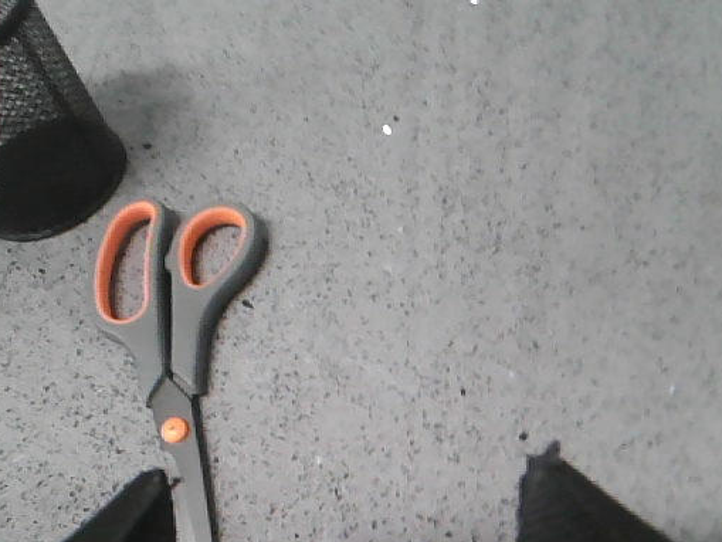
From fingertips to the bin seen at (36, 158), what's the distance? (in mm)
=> ~271 millimeters
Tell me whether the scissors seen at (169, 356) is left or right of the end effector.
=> Left
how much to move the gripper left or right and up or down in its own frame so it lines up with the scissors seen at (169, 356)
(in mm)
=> 72 millimeters to the left / 40 millimeters down
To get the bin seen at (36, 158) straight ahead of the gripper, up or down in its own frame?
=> Up
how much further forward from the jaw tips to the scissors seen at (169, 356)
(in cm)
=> ~16.2 centimeters
